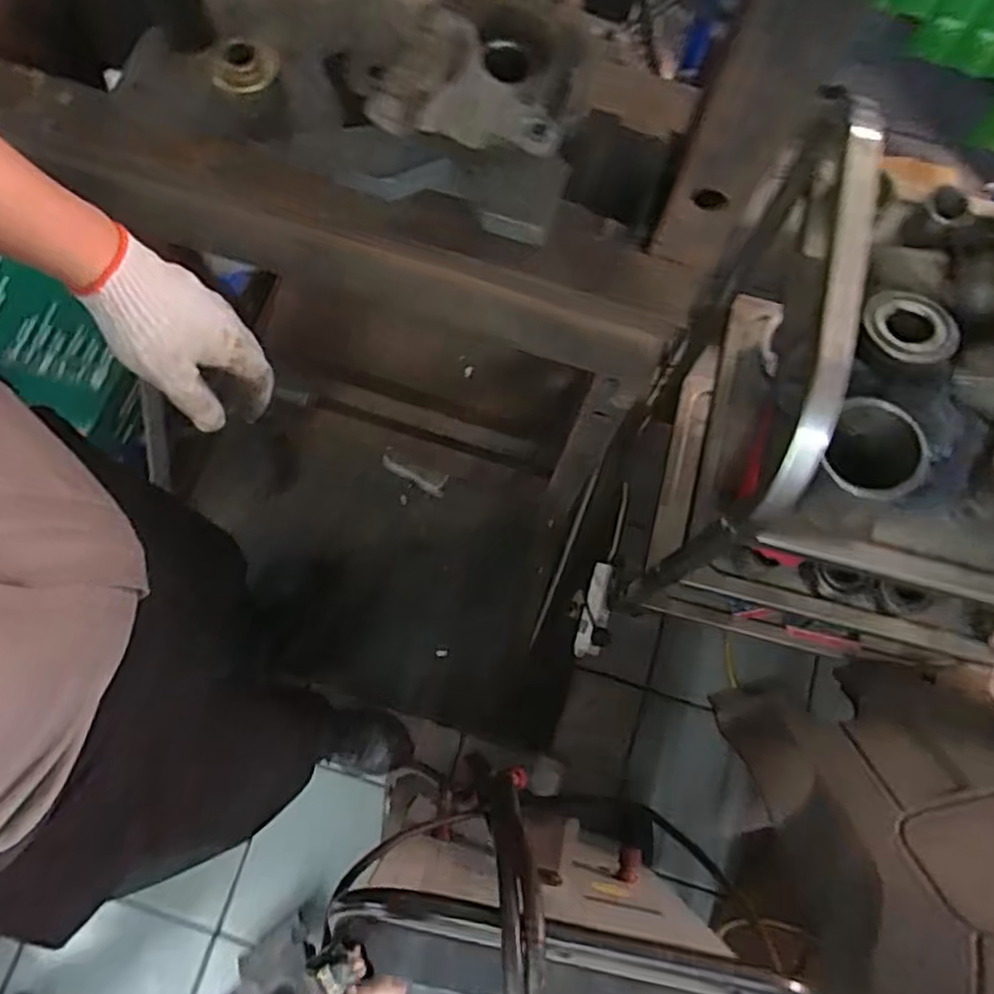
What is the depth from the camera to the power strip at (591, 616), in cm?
129.9
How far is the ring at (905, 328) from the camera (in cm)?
64.2
